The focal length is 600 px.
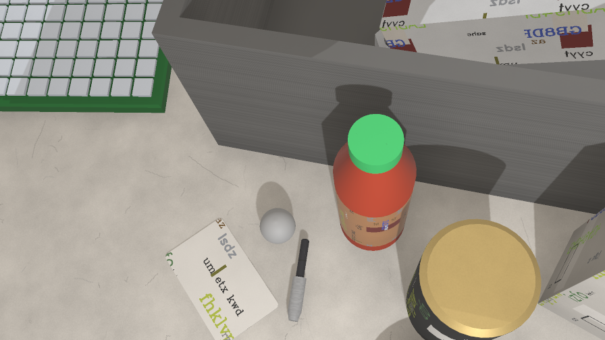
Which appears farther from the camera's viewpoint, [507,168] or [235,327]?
[235,327]

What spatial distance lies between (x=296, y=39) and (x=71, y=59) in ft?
0.917

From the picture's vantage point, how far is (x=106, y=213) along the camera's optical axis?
1.626 feet

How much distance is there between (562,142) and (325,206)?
0.188 m

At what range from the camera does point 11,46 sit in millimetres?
542

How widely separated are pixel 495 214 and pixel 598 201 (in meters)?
0.073

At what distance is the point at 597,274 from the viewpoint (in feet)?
1.068

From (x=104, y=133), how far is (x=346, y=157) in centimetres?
26.3

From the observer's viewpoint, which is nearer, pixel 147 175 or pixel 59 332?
pixel 59 332

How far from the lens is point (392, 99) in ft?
1.171

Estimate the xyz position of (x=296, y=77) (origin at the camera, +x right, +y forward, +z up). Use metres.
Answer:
(-0.003, 0.359, 0.055)

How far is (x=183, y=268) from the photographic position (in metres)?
0.472

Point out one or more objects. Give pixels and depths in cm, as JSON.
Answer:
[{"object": "card", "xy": [221, 281], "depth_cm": 46.6}, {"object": "can", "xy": [473, 283], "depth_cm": 32.9}, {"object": "bottle", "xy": [374, 183], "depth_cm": 34.0}, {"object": "ball", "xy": [277, 225], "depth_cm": 45.0}]

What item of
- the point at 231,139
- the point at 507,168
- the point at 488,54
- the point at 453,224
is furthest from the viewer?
the point at 231,139

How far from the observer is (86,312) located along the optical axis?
0.469 meters

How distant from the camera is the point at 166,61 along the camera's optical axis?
0.525 metres

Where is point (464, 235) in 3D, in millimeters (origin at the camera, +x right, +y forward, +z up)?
(91, 339, -37)

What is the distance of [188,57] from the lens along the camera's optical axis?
367mm
